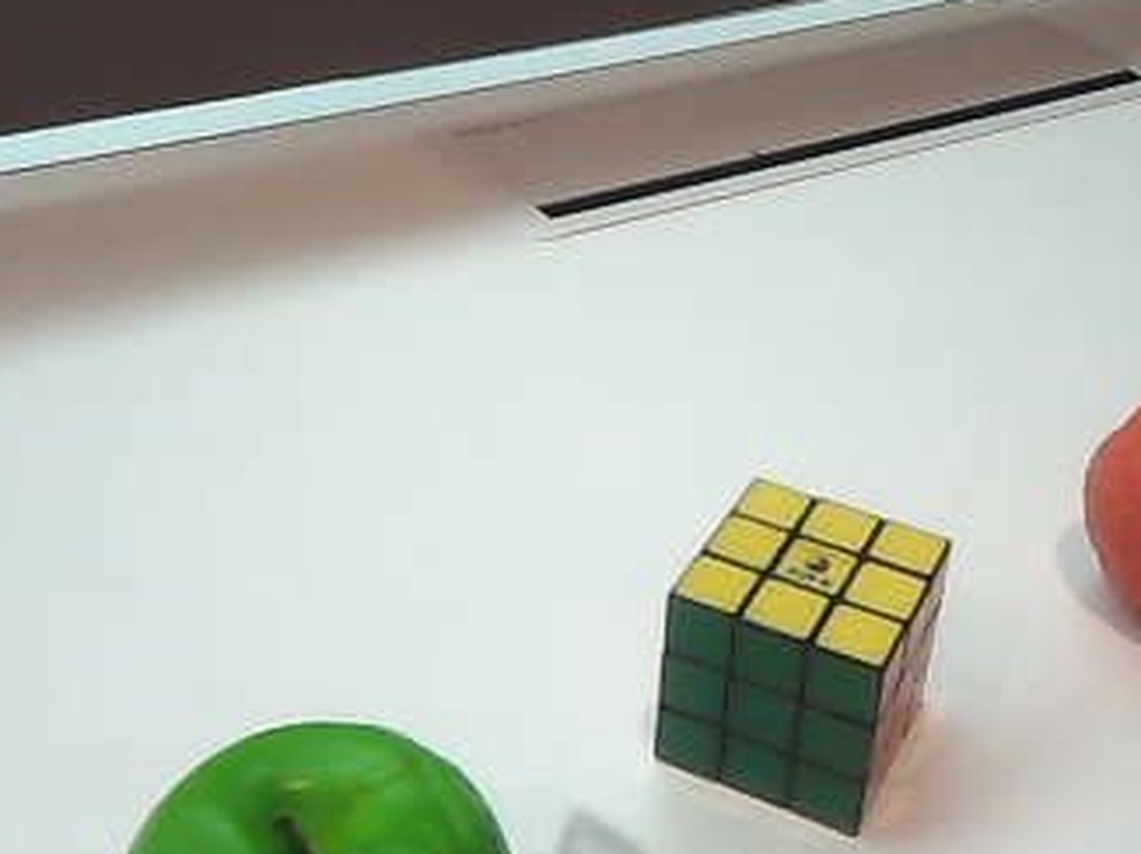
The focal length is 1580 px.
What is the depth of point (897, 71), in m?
0.844
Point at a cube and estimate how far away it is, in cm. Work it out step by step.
Location: (796, 645)
Opposite edges: (746, 792), (842, 506)
Size in the image = √((842 - 746)² + (792 - 506)²) = 302 px
Real size ≈ 7.8 cm
Depth = focal length · real size / size in the image = 1580 · 7.8 / 302 = 40.8 cm
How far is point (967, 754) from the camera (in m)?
0.431
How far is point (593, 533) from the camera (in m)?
0.499
